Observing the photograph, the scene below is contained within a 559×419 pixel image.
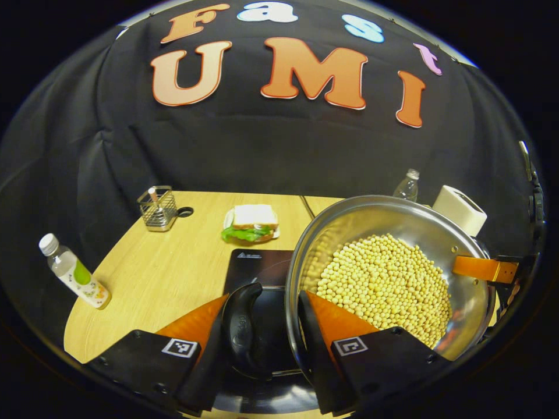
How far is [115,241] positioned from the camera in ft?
1.751

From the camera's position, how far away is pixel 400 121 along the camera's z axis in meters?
0.532

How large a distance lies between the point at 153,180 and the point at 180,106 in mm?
380

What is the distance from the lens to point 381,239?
0.240m

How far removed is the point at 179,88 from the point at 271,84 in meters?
0.313

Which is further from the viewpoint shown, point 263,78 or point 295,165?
point 295,165

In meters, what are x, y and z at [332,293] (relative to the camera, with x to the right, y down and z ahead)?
(0.059, 0.101, 0.177)

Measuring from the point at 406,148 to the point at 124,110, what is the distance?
3.756 ft

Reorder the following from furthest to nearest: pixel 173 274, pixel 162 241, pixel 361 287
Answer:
pixel 162 241, pixel 173 274, pixel 361 287

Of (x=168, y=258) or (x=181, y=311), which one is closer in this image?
(x=181, y=311)

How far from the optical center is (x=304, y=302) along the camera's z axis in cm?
11.7

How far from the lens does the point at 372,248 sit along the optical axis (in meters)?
0.231

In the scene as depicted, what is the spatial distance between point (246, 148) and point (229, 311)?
0.595m

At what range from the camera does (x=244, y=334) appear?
0.087 meters

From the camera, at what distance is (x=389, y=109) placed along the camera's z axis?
505 mm

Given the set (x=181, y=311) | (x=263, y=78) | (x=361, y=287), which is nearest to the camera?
(x=361, y=287)

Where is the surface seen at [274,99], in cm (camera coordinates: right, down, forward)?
(-0.6, -39.5, 49.6)

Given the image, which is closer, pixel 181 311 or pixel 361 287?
pixel 361 287

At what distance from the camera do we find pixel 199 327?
3.20 inches

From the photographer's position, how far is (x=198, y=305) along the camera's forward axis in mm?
258

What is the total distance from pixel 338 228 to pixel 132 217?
0.824m

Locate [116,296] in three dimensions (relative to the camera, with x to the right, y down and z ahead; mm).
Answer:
(-310, 194, 215)

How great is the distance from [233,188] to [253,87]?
1.422 feet
